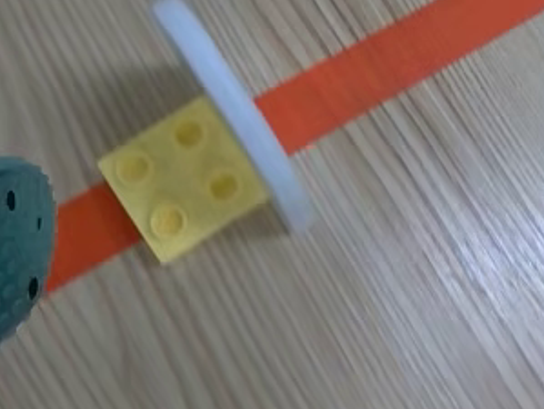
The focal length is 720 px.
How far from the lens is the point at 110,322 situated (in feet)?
0.677

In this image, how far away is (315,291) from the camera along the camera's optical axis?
0.207m

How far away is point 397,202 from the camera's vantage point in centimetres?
20.9

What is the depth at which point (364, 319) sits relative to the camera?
0.206 meters

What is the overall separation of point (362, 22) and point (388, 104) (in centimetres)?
2.7

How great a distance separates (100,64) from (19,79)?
23 millimetres

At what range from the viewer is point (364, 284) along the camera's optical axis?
0.207m

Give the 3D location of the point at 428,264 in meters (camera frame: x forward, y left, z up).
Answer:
(0.207, -0.046, -0.018)

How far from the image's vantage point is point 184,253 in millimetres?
208

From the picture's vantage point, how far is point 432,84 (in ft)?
0.700

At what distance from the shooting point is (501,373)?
0.204 m

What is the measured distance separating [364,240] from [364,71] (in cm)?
5.1

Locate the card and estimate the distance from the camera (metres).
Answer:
(233,113), 0.143 metres

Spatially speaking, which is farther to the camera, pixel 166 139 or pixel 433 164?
pixel 433 164

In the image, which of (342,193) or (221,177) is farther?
(342,193)

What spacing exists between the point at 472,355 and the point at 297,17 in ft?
0.373

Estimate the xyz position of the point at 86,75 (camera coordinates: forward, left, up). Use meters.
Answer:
(0.214, 0.053, 0.038)
